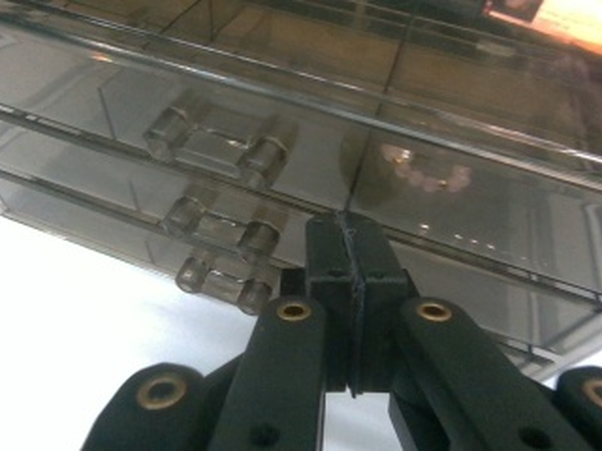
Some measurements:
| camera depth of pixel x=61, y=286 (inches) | 6.6 |
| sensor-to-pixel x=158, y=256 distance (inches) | 6.5 |
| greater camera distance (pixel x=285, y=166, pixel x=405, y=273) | pixel x=285, y=166 |
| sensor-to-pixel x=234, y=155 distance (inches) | 4.4 |
